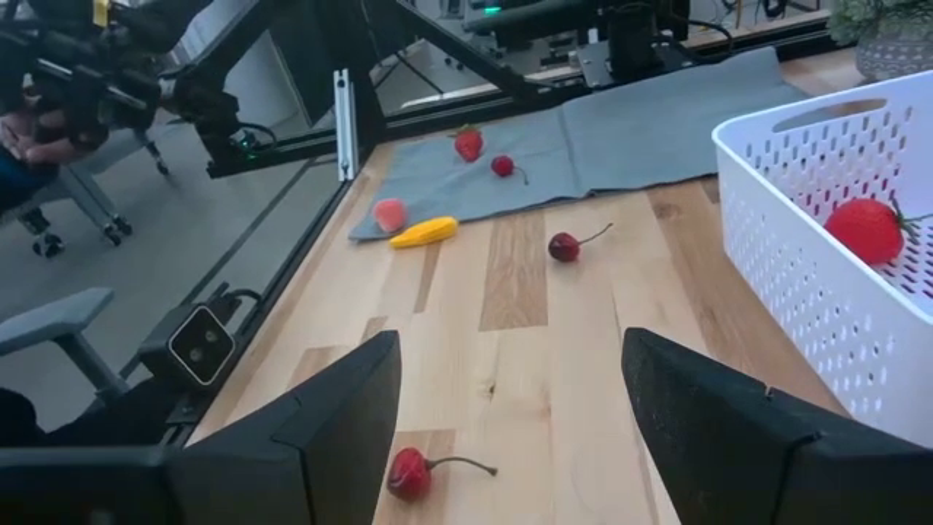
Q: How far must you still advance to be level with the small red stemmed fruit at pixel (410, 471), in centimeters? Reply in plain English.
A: Ignoring sideways offset, the small red stemmed fruit at pixel (410, 471) is ahead of the fingertips along the approach axis by 8.2 cm.
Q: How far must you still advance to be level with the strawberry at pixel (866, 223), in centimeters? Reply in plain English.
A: Ignoring sideways offset, the strawberry at pixel (866, 223) is ahead of the fingertips along the approach axis by 15.6 cm.
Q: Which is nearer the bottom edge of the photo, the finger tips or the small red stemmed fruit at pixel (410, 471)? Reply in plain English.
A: The small red stemmed fruit at pixel (410, 471) is closer to the bottom edge than the finger tips.
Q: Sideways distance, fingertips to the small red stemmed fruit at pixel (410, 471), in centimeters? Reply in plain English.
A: The lateral move that lines the hand up with the small red stemmed fruit at pixel (410, 471) is 3.8 cm left.
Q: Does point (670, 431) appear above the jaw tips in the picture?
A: No.
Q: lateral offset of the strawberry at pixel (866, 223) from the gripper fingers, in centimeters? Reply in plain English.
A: The left/right gap between the gripper fingers and the strawberry at pixel (866, 223) measures 21.0 cm right.
